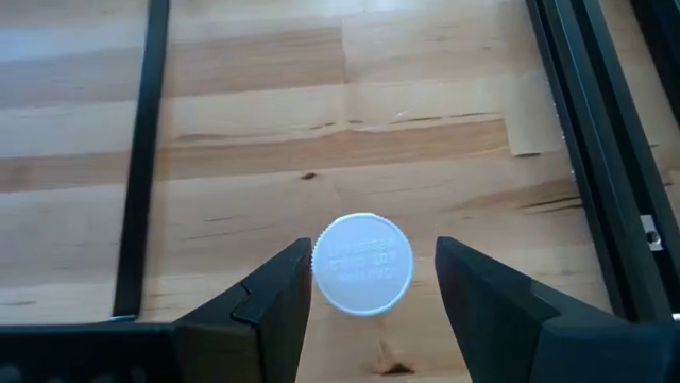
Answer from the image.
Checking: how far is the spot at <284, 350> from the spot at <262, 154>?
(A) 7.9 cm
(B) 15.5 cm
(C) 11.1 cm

(C) 11.1 cm

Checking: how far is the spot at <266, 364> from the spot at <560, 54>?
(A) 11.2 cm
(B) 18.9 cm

(B) 18.9 cm

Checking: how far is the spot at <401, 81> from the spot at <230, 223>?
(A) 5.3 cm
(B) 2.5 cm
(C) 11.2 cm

(C) 11.2 cm

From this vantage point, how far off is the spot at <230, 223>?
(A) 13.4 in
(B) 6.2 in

(B) 6.2 in

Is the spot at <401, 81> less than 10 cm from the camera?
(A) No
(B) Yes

(A) No

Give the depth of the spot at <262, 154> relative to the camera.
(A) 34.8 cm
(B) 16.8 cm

(B) 16.8 cm

